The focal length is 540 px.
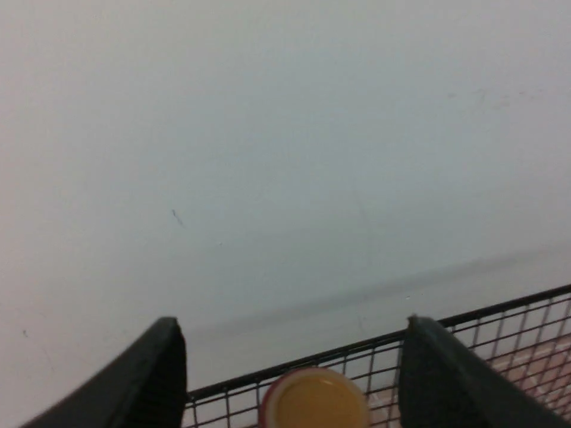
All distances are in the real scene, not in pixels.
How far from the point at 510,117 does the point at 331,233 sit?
5.59 inches

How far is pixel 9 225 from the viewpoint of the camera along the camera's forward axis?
0.301 meters

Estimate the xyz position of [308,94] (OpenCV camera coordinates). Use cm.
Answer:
(1.3, -6.9, 30.8)

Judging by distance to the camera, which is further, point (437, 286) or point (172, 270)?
point (437, 286)

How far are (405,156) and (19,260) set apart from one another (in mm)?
247

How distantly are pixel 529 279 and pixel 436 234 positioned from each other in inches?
4.89

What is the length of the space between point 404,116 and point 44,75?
0.670 feet

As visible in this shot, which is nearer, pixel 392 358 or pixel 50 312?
pixel 50 312

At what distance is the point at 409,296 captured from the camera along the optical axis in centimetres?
44.4

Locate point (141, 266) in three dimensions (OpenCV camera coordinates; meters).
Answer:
(-0.093, 0.034, 0.347)

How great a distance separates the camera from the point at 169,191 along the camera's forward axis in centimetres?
32.0

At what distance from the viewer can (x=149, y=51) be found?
0.269 m

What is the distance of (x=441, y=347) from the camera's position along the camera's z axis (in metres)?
0.097

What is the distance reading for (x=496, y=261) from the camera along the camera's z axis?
450 mm

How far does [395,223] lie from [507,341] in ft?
0.728

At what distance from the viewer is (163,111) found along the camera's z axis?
0.289m

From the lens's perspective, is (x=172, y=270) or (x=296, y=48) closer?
(x=296, y=48)

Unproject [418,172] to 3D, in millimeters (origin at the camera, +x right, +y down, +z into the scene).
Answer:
(91, -28, 367)

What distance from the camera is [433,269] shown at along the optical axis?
434mm

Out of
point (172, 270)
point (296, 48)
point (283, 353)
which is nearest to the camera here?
point (296, 48)

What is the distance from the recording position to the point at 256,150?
12.59 inches

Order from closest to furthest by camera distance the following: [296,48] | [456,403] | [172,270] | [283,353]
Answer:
[456,403]
[296,48]
[172,270]
[283,353]

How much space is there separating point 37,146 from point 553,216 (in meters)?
0.379
